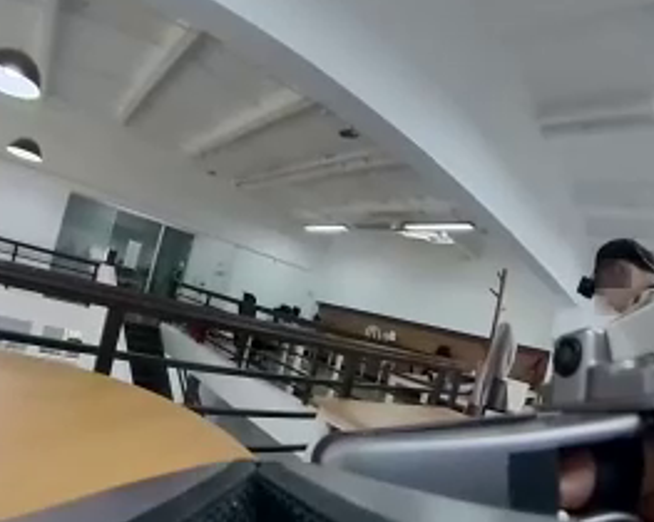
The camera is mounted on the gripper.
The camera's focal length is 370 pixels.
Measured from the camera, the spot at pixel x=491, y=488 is 0.10 m away.
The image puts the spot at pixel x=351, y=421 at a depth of 1.34 m.
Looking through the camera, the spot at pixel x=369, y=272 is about 6.56 m away.
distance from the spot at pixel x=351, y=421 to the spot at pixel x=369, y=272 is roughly 5.28 m
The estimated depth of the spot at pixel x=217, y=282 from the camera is 5.99 m.
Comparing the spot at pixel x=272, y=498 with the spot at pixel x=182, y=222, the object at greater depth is the spot at pixel x=182, y=222.
